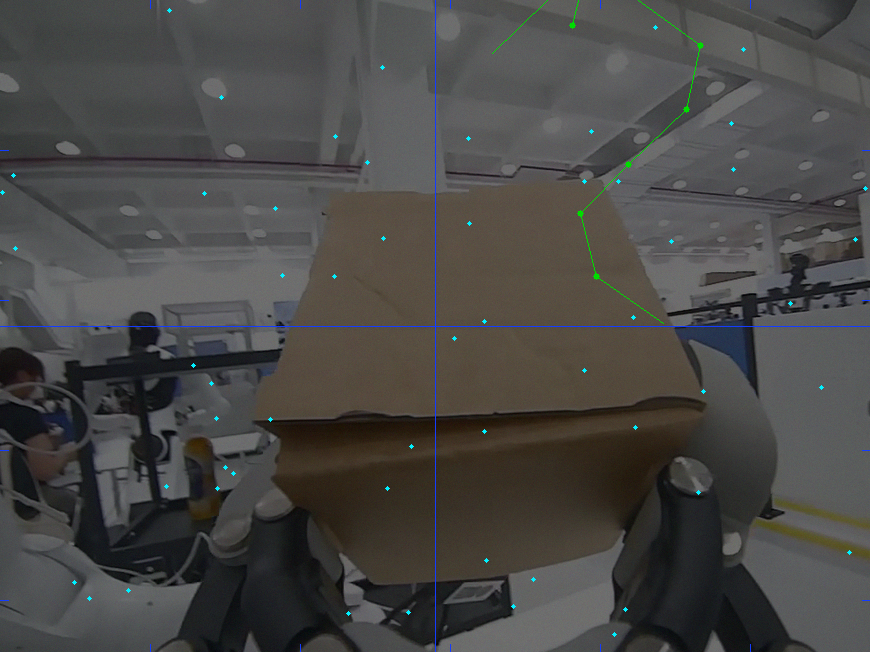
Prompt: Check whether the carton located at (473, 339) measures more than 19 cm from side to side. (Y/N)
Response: N

